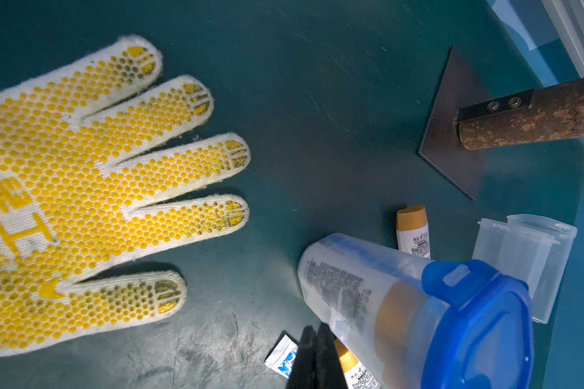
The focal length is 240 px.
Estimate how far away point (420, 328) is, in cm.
10.7
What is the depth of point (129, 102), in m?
0.149
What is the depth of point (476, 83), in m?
0.325
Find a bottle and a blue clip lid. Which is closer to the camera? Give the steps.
Bottle: pixel (412, 218), depth ≈ 25.8 cm
Blue clip lid: pixel (481, 354), depth ≈ 10.4 cm
Compare the depths: 10.4 < 25.8
Closer: blue clip lid
